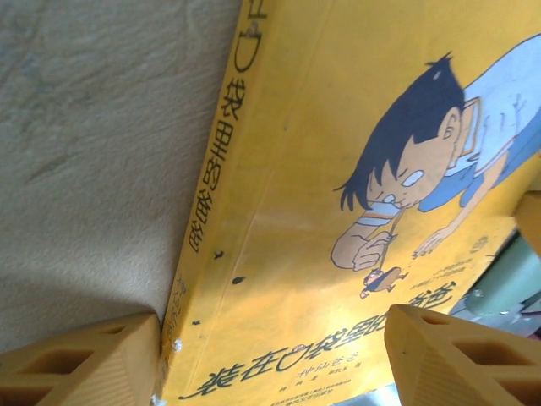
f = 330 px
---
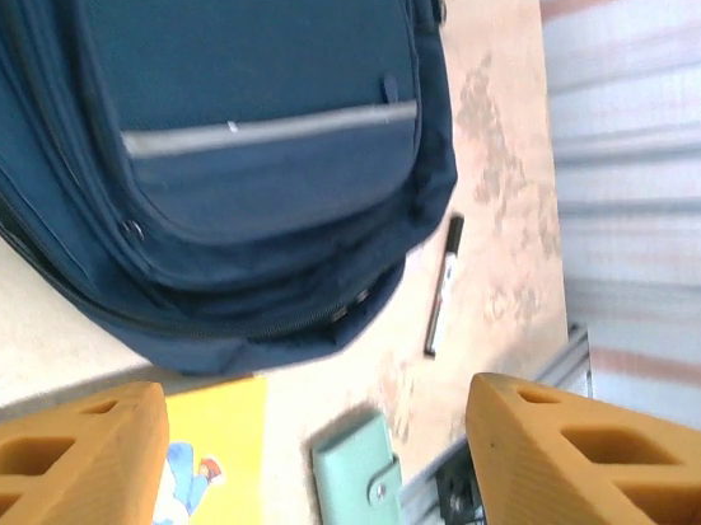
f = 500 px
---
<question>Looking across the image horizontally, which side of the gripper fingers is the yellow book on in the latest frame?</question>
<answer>Left</answer>
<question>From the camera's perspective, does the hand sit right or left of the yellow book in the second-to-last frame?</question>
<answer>Left</answer>
